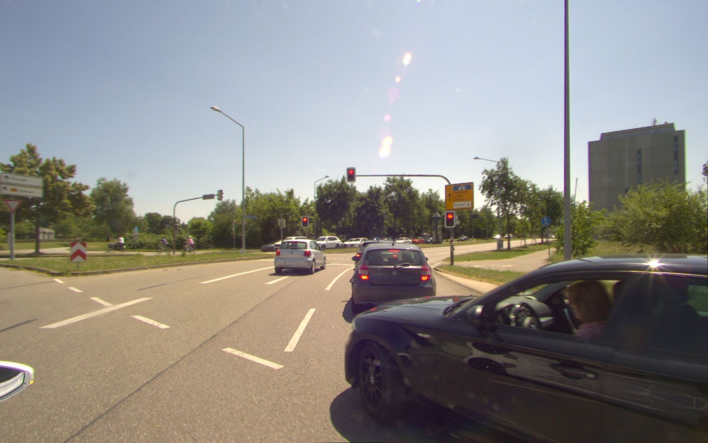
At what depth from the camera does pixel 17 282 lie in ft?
36.8

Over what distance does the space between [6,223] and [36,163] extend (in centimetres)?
1359

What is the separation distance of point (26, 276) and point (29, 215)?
104 ft

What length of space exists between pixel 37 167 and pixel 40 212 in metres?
5.22

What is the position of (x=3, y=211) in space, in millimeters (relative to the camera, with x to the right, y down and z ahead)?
(-33832, -1523, 34901)

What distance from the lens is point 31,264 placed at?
15.6m

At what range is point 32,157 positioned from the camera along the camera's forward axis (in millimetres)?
35622

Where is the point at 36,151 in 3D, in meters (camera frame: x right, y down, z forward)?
(-31.73, -7.36, 36.12)

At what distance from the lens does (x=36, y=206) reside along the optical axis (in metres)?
36.5

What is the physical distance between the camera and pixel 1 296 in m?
8.71

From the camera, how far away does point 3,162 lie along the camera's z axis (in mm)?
34302

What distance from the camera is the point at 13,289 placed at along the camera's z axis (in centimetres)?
1001

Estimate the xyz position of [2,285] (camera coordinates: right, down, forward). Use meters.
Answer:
(-10.38, 1.62, 10.69)

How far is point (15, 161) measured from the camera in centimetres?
3387

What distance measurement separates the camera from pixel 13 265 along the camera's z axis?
16.5 metres
